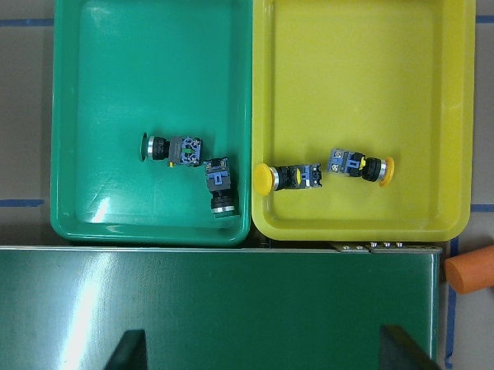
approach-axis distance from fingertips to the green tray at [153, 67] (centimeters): 36
